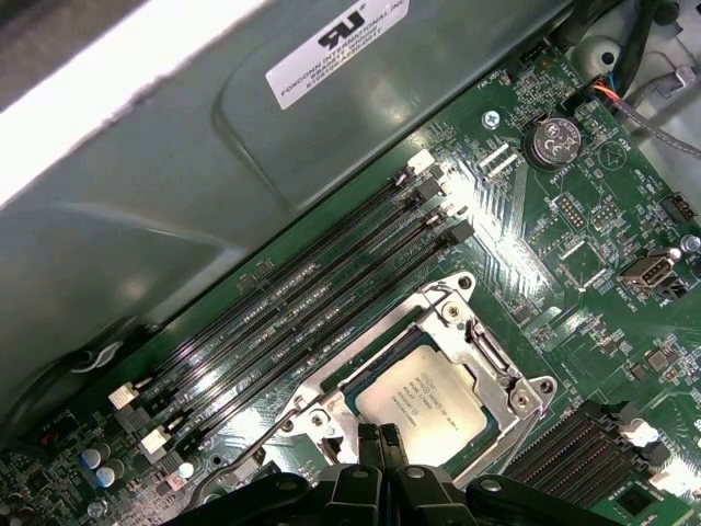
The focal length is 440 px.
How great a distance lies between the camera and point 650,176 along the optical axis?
0.184m

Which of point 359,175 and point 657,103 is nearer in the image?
point 359,175

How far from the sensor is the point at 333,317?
0.583ft

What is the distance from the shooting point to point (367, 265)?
178 mm

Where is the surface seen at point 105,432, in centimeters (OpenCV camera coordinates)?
(-10.0, 6.7, 17.6)

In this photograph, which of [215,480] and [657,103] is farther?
[657,103]

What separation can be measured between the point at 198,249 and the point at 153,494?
113 millimetres

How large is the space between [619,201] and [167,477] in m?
0.222

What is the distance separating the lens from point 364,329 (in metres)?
0.178

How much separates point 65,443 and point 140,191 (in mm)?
157

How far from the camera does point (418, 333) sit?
0.176m

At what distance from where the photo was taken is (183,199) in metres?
0.089

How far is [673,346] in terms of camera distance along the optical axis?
18.3cm

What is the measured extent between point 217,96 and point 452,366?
142 millimetres

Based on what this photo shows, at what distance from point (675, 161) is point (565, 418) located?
0.416 ft

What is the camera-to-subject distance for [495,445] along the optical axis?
176 millimetres

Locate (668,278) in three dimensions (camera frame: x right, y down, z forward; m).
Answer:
(0.131, 0.004, 0.176)

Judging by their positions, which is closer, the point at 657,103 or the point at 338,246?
the point at 338,246

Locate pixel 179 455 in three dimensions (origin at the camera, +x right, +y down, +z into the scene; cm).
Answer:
(-6.3, 6.9, 15.9)

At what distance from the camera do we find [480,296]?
0.181m

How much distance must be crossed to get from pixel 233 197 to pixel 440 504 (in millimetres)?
85
